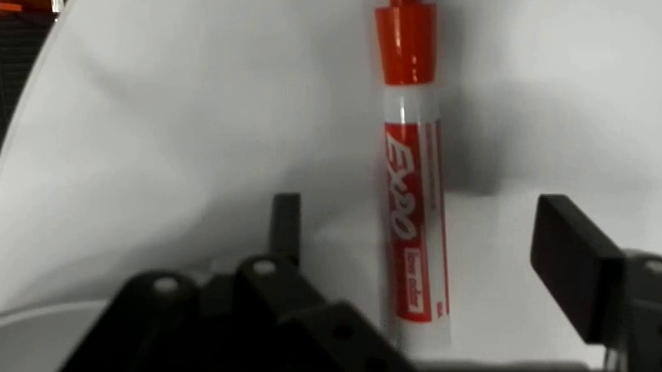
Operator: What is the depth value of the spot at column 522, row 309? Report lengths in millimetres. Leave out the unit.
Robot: 217
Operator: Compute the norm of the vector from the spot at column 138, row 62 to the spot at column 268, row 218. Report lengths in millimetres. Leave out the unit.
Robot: 65
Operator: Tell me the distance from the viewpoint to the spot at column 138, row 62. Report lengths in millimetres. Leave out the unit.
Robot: 183
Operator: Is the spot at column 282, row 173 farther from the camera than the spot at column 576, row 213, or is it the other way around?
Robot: spot at column 282, row 173
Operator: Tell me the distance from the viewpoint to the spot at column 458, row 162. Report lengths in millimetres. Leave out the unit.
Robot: 202
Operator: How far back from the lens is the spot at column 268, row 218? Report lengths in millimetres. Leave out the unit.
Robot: 202
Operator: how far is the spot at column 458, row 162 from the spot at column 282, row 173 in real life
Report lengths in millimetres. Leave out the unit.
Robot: 58
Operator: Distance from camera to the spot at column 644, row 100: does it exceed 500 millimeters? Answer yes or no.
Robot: No.
